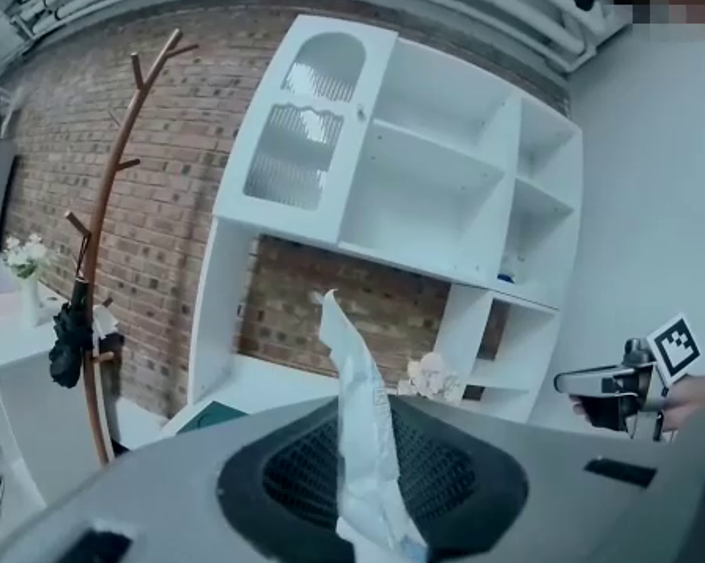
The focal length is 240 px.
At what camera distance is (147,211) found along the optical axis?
0.798 meters

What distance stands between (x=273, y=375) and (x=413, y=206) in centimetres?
74.9

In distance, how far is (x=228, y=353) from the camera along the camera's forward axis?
756mm

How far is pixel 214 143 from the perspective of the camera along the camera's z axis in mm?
798

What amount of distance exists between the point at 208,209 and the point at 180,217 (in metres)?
0.131

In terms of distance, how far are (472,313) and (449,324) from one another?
130 millimetres

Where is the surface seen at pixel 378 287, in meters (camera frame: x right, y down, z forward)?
(0.093, 0.020, 0.851)

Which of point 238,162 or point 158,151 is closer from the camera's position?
point 238,162

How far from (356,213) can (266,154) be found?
34.2cm

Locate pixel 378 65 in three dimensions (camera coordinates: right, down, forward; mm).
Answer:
(63, -562, 487)

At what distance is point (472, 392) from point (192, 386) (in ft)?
3.143

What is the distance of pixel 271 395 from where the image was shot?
722 millimetres

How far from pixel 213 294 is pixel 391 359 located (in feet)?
2.119

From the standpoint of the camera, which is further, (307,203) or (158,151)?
(158,151)

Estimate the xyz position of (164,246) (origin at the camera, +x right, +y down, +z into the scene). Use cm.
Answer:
(-75.4, -14.0, 81.2)

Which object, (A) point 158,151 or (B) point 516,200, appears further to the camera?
(A) point 158,151

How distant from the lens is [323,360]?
86.3cm

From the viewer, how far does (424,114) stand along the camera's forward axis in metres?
0.745

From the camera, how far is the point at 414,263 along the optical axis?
1.763 ft

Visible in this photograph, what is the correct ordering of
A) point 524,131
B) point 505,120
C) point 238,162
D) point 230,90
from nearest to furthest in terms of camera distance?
point 238,162, point 505,120, point 524,131, point 230,90

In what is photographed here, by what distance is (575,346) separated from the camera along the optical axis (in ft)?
2.473

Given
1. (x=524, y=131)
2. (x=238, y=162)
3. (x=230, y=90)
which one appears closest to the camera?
(x=238, y=162)

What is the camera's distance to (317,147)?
1.654ft
